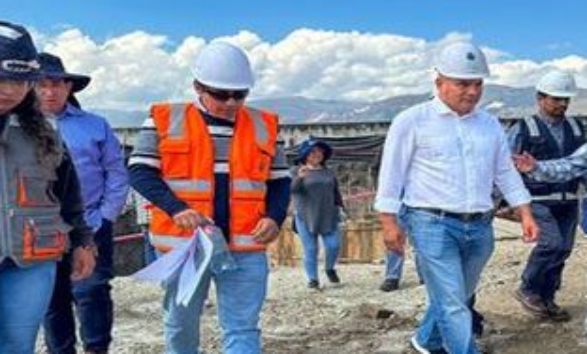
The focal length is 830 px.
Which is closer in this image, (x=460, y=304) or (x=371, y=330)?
(x=460, y=304)

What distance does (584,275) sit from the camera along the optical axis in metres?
7.22

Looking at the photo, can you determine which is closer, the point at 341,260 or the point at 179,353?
the point at 179,353

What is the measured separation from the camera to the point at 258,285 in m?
3.79

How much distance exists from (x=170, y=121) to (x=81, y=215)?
0.54 m

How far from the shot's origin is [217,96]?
12.1ft

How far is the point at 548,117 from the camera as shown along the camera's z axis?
5.49 metres

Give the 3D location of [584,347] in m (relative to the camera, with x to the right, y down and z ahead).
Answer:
(1.79, 1.05, 4.93)

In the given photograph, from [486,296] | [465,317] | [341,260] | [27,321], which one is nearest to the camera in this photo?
[27,321]

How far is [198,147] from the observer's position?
3.69 meters

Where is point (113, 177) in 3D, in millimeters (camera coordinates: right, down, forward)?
(-942, 10, 4629)

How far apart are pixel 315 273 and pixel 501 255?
253cm

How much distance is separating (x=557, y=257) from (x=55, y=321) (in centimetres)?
321

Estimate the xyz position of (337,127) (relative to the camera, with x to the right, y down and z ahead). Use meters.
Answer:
(1.02, -1.13, 19.04)

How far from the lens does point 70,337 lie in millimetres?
4664

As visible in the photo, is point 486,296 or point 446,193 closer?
point 446,193

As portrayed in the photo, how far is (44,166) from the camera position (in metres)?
3.25

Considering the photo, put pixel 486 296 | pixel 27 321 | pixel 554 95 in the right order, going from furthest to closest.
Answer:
1. pixel 486 296
2. pixel 554 95
3. pixel 27 321

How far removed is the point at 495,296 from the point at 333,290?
1.74m

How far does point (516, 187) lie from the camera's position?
432 cm

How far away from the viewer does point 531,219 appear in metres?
4.24

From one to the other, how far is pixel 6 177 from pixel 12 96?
0.29 metres

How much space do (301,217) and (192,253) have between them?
4734 millimetres
